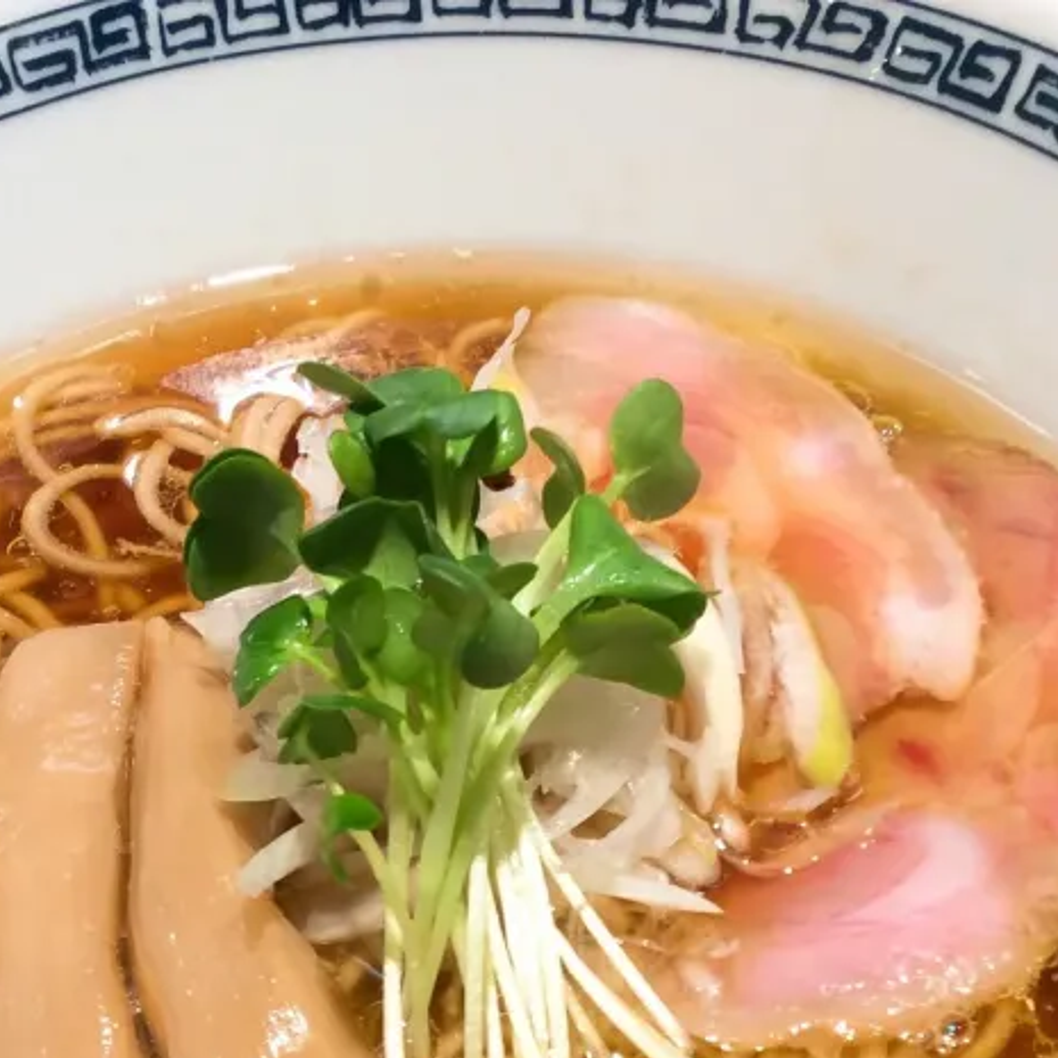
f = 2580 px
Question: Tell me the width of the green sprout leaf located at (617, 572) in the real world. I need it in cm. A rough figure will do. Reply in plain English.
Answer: To fit around the green sprout leaf located at (617, 572), the fingers should spread 1 cm.

